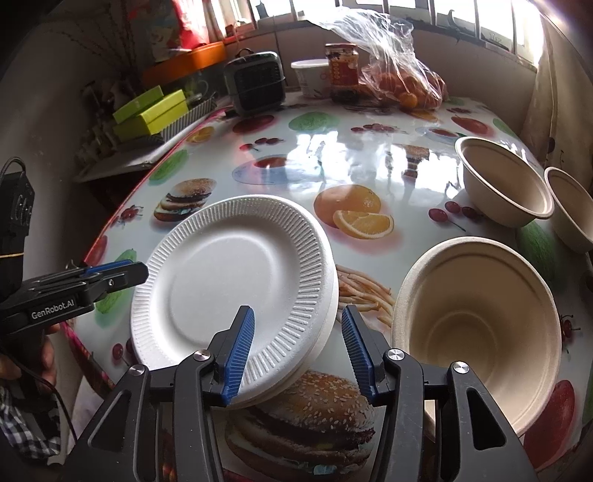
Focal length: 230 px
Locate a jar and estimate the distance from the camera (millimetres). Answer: x=343, y=72, 336 mm
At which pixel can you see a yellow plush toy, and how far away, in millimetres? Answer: No yellow plush toy visible.
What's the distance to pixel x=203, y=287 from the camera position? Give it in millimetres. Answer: 169 mm.
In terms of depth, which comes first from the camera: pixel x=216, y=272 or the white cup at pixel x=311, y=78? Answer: Pixel x=216, y=272.
